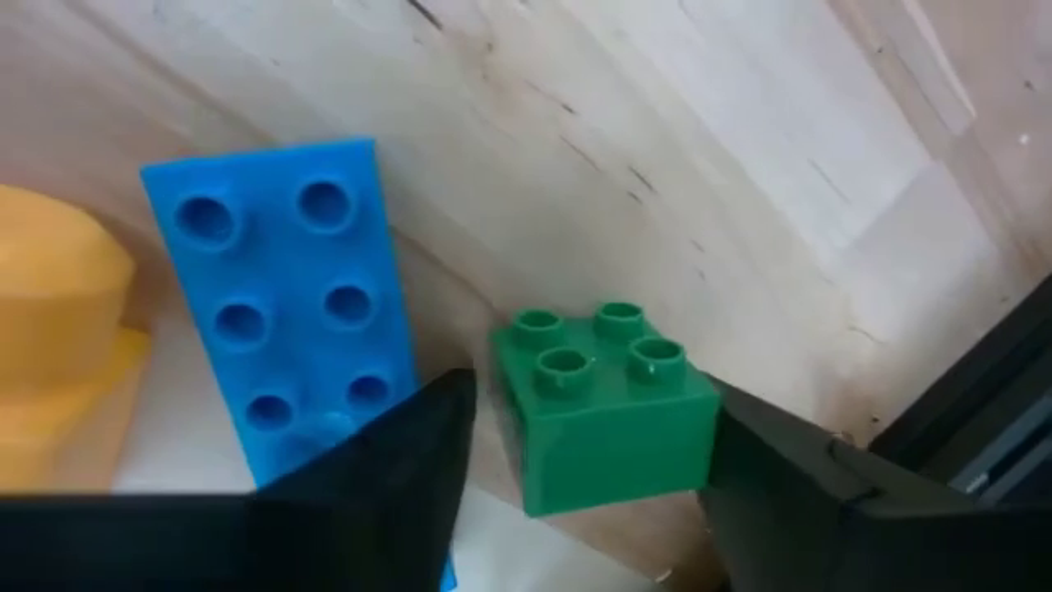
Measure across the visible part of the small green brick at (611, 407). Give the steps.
True span ≈ 3.4 cm
Edge pixels: (595, 313), (628, 499)
Span in pixels = sqrt((628 - 595)^2 + (499 - 313)^2) = 189 px
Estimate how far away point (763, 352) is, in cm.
12.5
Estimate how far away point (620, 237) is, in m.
0.106
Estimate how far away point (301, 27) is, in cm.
8.0
